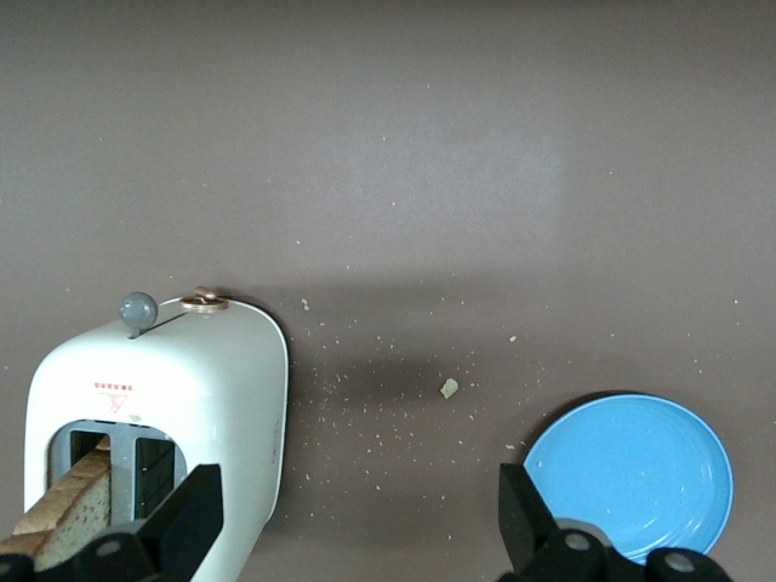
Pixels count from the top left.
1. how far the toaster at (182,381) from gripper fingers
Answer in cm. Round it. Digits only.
17
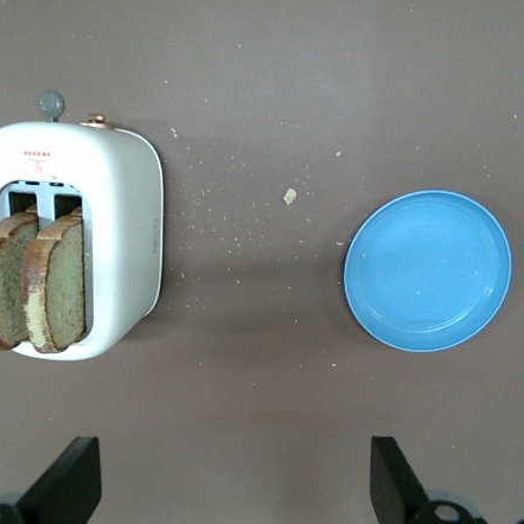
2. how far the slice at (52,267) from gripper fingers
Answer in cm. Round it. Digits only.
25
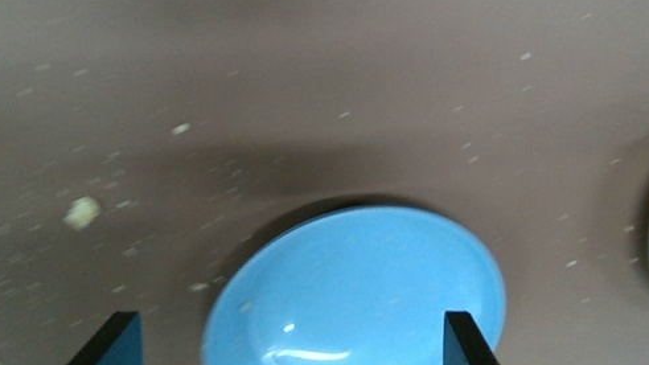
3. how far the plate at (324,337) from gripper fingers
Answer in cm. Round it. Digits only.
21
